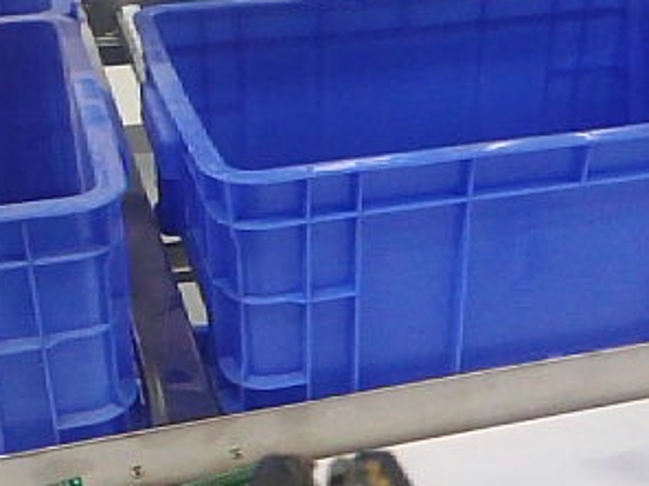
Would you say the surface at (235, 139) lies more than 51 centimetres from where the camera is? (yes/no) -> Yes
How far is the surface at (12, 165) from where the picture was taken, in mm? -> Roughly 814 millimetres
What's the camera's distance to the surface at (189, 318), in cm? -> Roughly 72.1 centimetres
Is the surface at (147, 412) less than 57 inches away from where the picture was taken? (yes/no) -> Yes
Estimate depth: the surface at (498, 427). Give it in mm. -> Roughly 644 millimetres
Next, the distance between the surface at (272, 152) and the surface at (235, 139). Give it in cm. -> Roughly 3.3 centimetres
